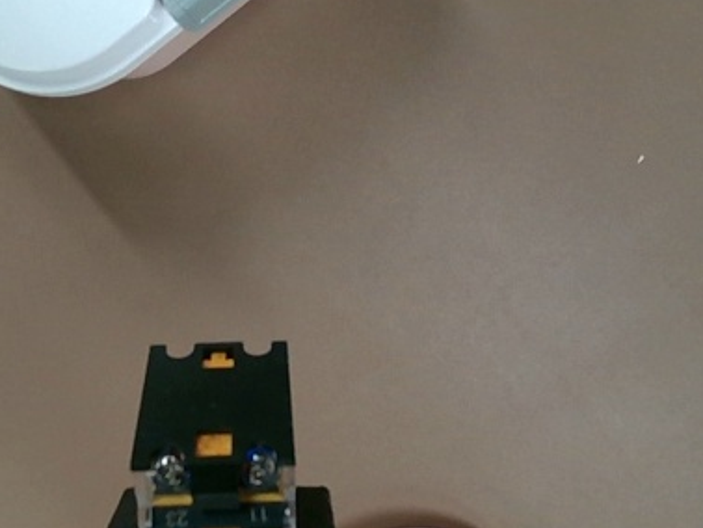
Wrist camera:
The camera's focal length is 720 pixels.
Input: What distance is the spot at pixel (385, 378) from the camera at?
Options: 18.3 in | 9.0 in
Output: 18.3 in
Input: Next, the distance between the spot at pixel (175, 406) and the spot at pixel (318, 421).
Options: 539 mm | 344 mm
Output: 344 mm
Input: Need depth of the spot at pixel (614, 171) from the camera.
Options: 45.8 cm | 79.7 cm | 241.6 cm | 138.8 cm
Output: 45.8 cm
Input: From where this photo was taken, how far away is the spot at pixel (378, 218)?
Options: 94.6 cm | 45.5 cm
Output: 45.5 cm
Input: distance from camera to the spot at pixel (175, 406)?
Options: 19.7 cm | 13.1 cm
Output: 13.1 cm
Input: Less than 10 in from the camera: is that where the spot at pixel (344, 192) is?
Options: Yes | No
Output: No
